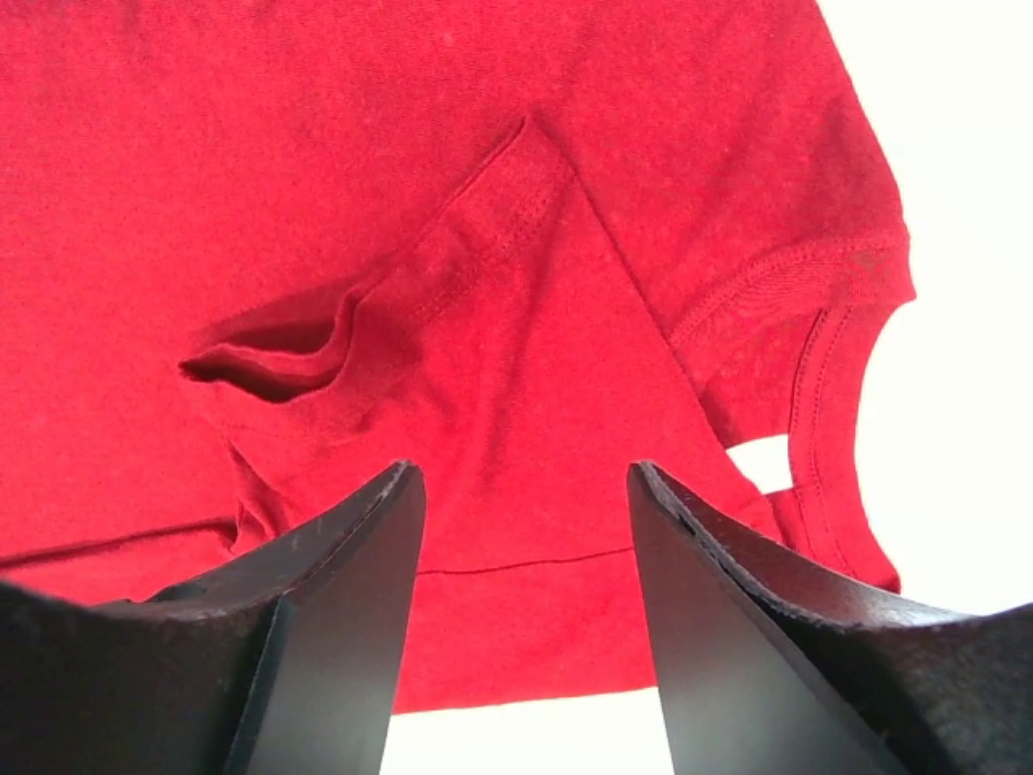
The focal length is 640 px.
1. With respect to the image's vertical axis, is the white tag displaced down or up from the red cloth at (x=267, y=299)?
down
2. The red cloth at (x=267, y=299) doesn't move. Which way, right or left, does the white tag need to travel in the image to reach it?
left
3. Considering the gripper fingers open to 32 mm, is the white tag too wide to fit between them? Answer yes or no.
no
